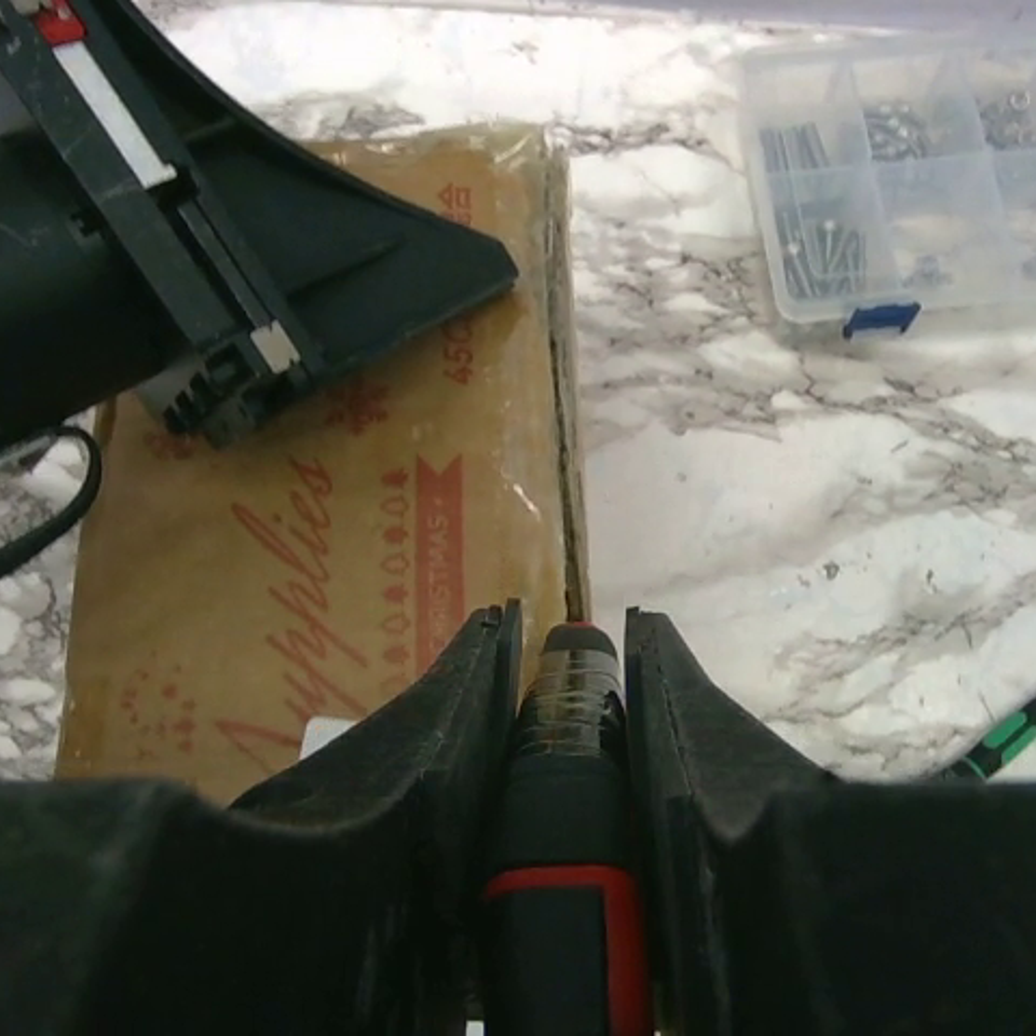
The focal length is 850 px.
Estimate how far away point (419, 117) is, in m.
0.42
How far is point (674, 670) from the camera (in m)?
0.11
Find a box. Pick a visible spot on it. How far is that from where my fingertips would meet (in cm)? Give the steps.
Where the fingertips would meet: at (582, 635), depth ≈ 14.9 cm
Box: at (275, 581), depth ≈ 23.3 cm
Ahead = object depth - fingertip depth = 23.3 - 14.9 = 8.4 cm
Right of the fingertips ≈ -8.8 cm
Down from the fingertips ≈ -0.4 cm
Total distance = √(ahead² + right² + down²) = √(8.4² + (-8.8)² + (-0.4)²) = 12.2 cm
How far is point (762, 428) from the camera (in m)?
0.38
